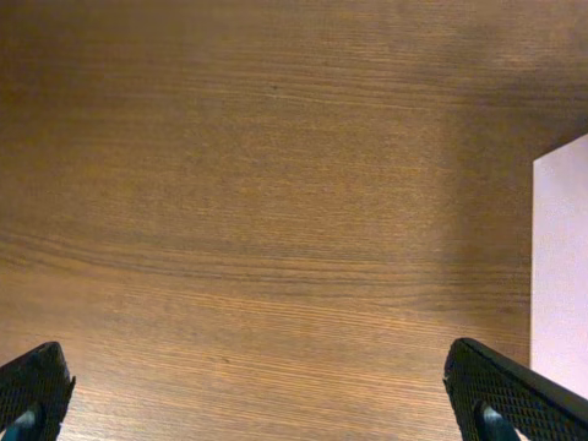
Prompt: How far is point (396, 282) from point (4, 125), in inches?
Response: 15.9

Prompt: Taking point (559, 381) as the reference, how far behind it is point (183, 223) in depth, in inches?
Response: 2.6

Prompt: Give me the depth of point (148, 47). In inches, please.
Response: 14.9

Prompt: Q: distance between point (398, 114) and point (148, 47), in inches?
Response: 9.7

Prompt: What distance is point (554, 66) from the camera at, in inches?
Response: 14.0

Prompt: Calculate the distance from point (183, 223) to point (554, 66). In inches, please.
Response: 13.7

